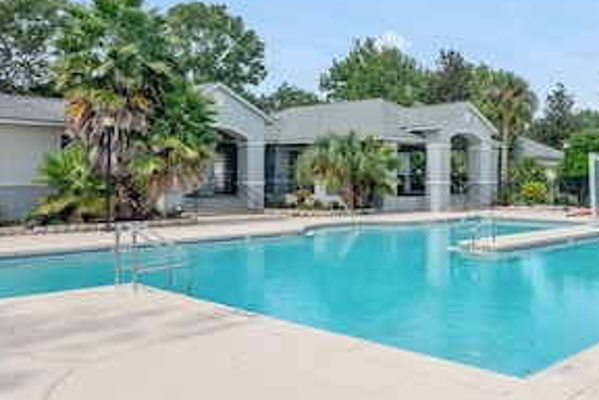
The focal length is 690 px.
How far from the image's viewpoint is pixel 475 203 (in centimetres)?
2938

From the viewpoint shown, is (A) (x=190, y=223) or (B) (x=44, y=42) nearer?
(A) (x=190, y=223)

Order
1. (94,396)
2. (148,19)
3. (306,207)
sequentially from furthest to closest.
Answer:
(306,207) > (148,19) > (94,396)

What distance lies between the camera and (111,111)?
19.8 meters

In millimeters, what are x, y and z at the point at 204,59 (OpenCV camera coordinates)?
(-6198, -9597, 48017)

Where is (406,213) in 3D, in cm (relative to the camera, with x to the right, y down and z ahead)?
(420, 52, 2639)

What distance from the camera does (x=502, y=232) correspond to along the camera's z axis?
2167cm

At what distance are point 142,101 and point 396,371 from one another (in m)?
16.2

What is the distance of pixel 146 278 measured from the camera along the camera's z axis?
13.8m

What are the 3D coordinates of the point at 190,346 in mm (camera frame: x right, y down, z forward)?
(-948, 1321, 6592)

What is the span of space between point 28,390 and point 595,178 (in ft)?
28.3

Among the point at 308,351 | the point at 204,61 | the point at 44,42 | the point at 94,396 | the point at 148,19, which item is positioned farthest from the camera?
the point at 204,61

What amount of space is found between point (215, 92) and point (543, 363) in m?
19.6

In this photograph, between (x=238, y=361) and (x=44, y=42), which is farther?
(x=44, y=42)

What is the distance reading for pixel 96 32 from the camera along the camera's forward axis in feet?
65.7

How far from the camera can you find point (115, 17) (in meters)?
20.3

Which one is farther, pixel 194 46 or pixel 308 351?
pixel 194 46

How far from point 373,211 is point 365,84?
83.8ft

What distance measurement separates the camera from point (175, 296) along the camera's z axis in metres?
9.25

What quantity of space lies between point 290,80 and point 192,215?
3363cm

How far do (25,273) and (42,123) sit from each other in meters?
8.84

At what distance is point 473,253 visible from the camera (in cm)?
1595

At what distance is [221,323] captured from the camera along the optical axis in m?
7.55
